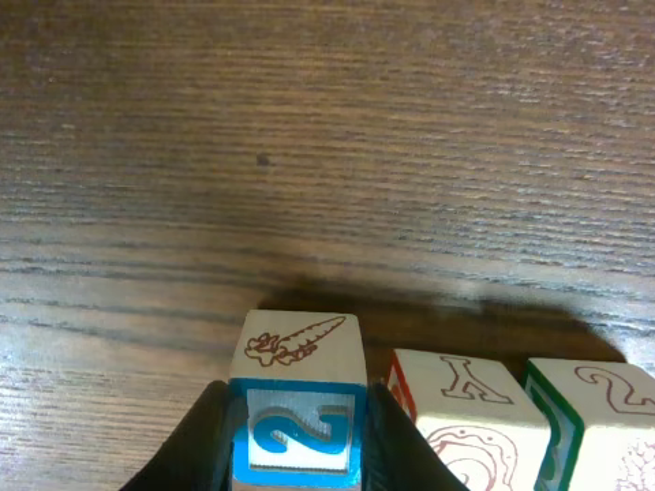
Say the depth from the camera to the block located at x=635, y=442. Roughly 96 mm.
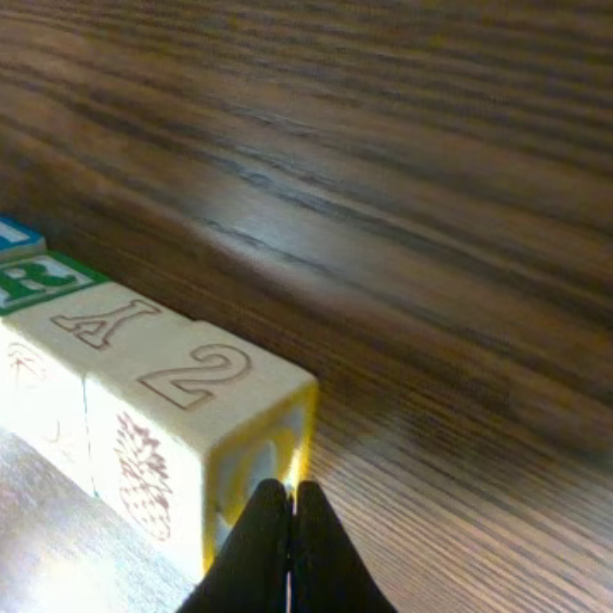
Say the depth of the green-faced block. Roughly 133 mm.
